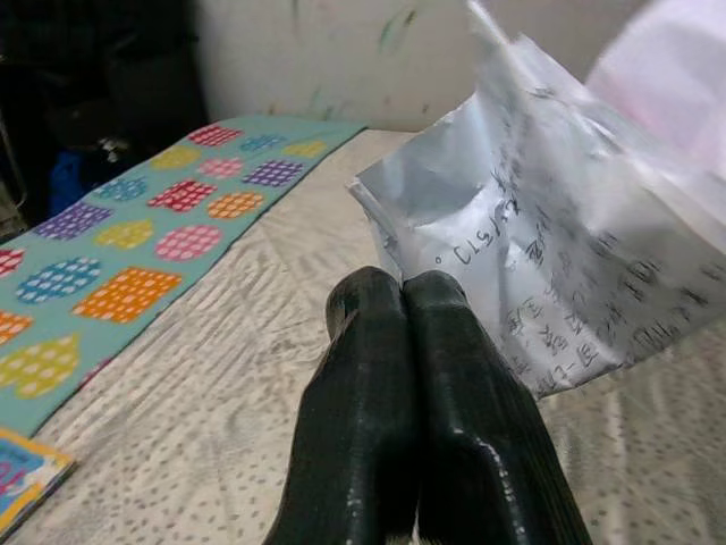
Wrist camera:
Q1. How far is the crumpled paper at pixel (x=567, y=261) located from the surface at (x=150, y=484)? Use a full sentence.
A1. Measured in 3D, the distance from the crumpled paper at pixel (x=567, y=261) to the surface at (x=150, y=484) is 542 millimeters.

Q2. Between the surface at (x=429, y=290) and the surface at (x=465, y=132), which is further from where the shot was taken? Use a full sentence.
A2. Measured from the camera, the farther of the surface at (x=465, y=132) and the surface at (x=429, y=290) is the surface at (x=465, y=132).

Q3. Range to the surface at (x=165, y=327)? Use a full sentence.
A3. The surface at (x=165, y=327) is at a depth of 719 millimeters.

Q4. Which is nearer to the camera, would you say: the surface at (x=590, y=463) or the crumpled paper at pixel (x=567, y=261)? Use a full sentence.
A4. Measured from the camera, the closer of the surface at (x=590, y=463) and the crumpled paper at pixel (x=567, y=261) is the crumpled paper at pixel (x=567, y=261).

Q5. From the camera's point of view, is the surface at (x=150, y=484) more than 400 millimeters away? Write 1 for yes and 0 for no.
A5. 1

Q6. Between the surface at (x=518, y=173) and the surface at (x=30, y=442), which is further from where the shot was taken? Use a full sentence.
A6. Between the surface at (x=30, y=442) and the surface at (x=518, y=173), the one lying at greater depth is the surface at (x=30, y=442).

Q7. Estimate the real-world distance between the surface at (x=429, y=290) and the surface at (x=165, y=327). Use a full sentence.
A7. The Euclidean distance from the surface at (x=429, y=290) to the surface at (x=165, y=327) measures 708 millimeters.

